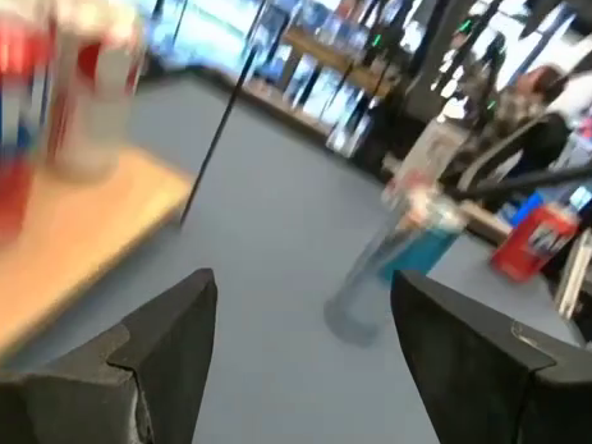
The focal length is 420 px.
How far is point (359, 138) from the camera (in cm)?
77.1
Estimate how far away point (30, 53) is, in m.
0.174
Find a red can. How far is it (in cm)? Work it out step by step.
Pixel: (545, 232)
Opposite edges: (505, 272), (565, 210)
Apparent span = √((565 − 505)² + (272 − 210)²) = 86 px
Actual span ≈ 12.9 cm
Depth = focal length × actual span ÷ apparent span = 420 × 12.9 ÷ 86 = 63.0 cm
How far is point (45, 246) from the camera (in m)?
0.236
